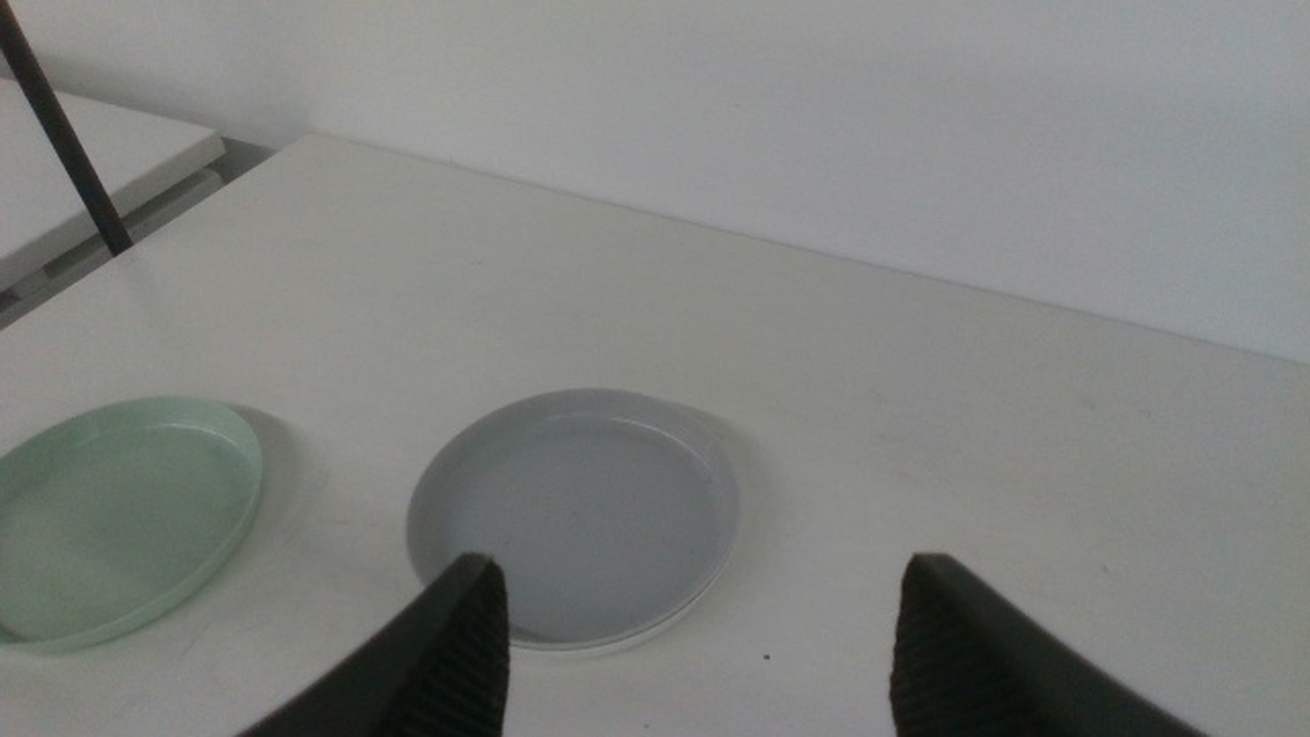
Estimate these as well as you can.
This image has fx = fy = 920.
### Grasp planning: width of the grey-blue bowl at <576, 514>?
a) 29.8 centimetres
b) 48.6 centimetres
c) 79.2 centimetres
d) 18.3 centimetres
d

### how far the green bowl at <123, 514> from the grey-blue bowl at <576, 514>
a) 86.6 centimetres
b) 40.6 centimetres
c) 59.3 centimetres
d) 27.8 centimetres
d

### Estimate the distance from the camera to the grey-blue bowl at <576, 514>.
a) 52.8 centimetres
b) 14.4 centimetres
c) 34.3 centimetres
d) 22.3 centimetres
a

